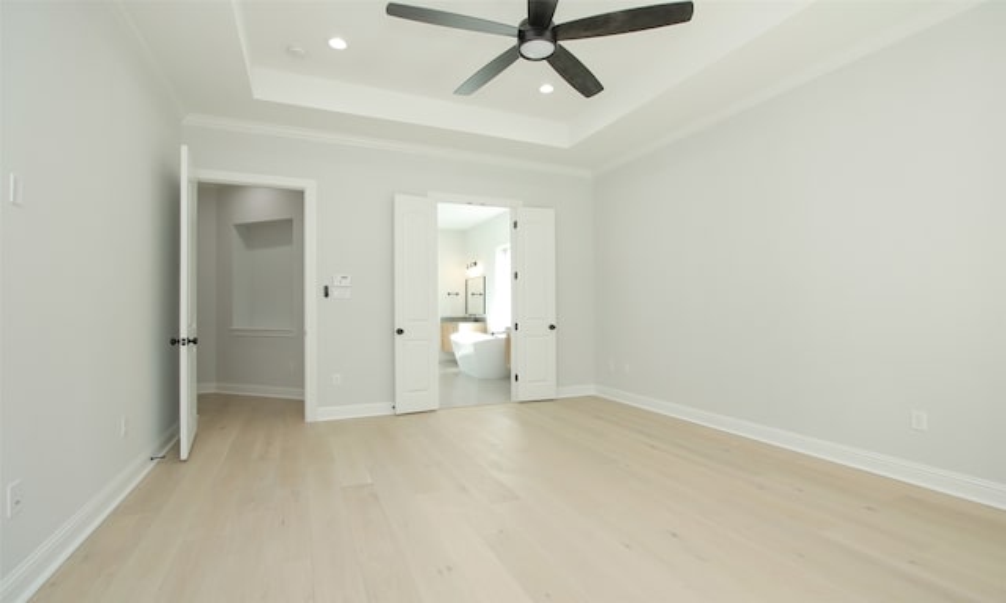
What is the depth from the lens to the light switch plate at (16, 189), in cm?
172.2
